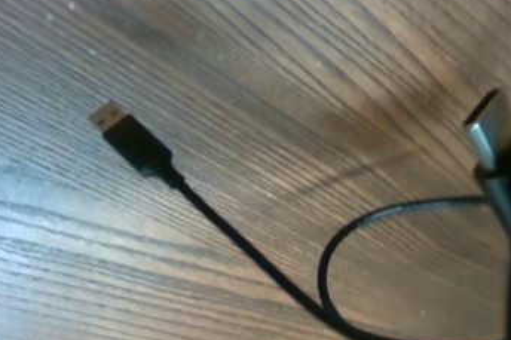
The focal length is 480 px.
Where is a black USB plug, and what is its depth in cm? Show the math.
Pixel: (131, 138)
Endpoints: (98, 109), (179, 184)
Apparent size = √((179 − 98)² + (184 − 109)²) = 110 px
Actual size ≈ 5.2 cm
Distance from the camera = focal length × actual size ÷ apparent size = 480 × 5.2 ÷ 110 = 22.7 cm
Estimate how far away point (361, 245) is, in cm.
31.0
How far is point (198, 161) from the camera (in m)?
0.253
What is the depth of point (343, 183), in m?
0.283
